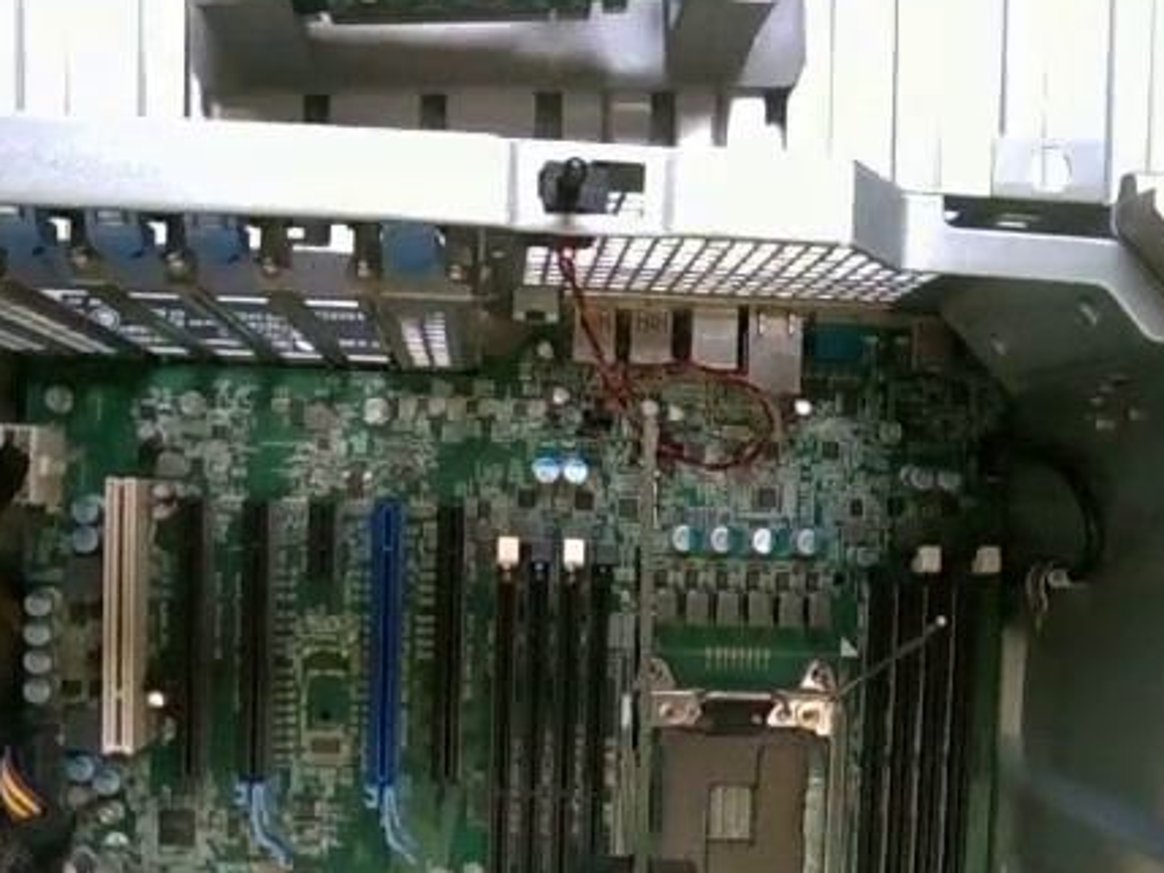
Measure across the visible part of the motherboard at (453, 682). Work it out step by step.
True size ≈ 31.8 cm
Edge pixels: (23, 703), (988, 656)
Size in the image = √((988 - 23)² + (703 - 656)²) = 966 px
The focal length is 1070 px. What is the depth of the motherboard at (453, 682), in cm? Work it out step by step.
Distance = focal length · true size / size in the image = 1070 · 31.8 / 966 = 35.2 cm
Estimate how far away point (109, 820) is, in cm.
34.5
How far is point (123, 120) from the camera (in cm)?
19.2
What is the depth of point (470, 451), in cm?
35.0
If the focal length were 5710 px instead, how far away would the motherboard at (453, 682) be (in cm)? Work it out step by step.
Distance = focal length · true size / size in the image = 5710 · 31.8 / 966 = 188.0 cm
